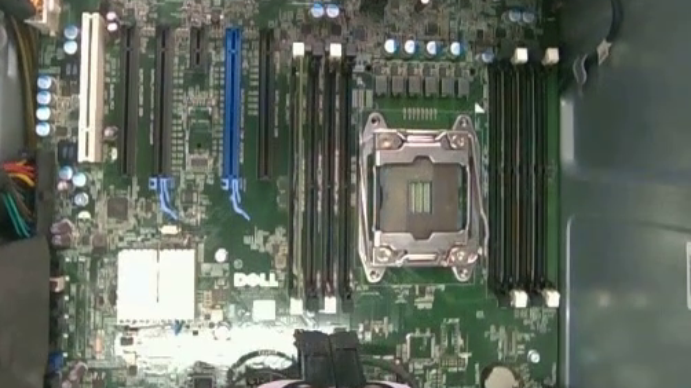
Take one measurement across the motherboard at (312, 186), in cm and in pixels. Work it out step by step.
Physical size ≈ 31.1 cm
Edges: (57, 199), (556, 174)
Size in the image = √((556 − 57)² + (199 − 174)²) = 500 px
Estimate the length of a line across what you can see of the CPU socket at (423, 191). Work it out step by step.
Physical size ≈ 8.5 cm
Edges: (422, 267), (424, 130)
Size in the image = √((424 − 422)² + (267 − 130)²) = 137 px
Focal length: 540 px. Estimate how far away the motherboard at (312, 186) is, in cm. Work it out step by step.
Distance from the camera = focal length × physical size ÷ size in the image = 540 × 31.1 ÷ 500 = 33.6 cm
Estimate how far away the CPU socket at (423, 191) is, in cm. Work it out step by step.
Distance from the camera = focal length × physical size ÷ size in the image = 540 × 8.5 ÷ 137 = 33.5 cm
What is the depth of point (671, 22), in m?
0.257
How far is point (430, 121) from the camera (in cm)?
34.3
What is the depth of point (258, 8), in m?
0.337
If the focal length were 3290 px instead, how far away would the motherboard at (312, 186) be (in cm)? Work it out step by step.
Distance from the camera = focal length × physical size ÷ size in the image = 3290 × 31.1 ÷ 500 = 204.6 cm
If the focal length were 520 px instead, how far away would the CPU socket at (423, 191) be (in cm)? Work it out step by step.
Distance from the camera = focal length × physical size ÷ size in the image = 520 × 8.5 ÷ 137 = 32.3 cm
